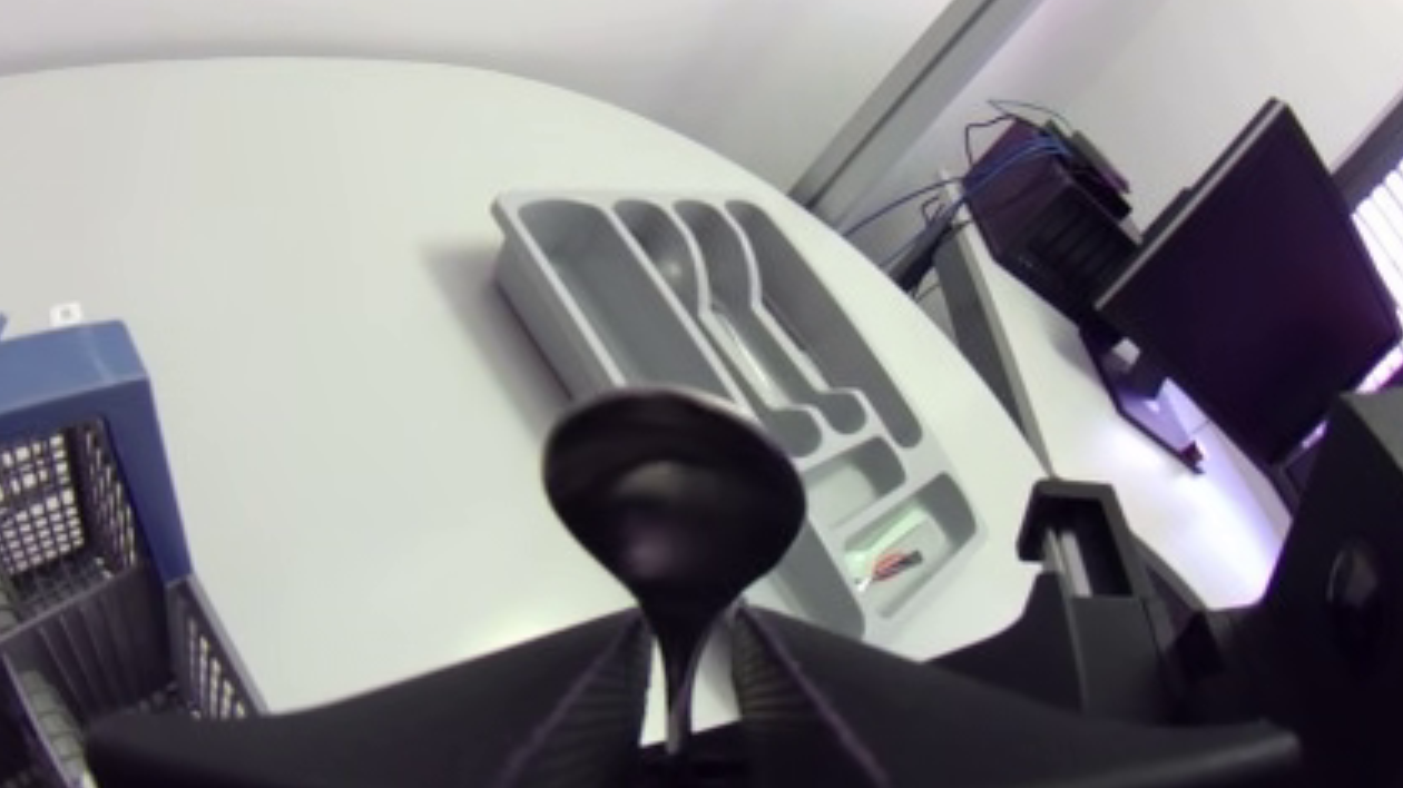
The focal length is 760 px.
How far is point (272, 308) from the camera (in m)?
0.38
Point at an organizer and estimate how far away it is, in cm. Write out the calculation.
Position in the image: (729, 325)
Opposite edges: (564, 195), (941, 578)
Size in the image = √((941 − 564)² + (578 − 195)²) = 537 px
Physical size ≈ 38.6 cm
Distance from the camera = focal length × physical size / size in the image = 760 × 38.6 / 537 = 54.6 cm
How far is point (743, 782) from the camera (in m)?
0.10
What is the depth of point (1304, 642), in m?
0.08
